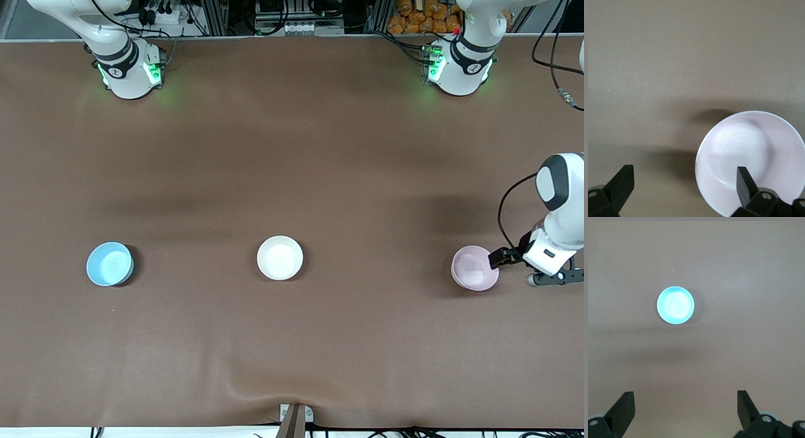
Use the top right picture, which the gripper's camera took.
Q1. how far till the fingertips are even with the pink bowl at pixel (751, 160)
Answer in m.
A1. 0.051 m

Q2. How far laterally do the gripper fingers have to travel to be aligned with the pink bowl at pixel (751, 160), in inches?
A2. right by 3.1 in

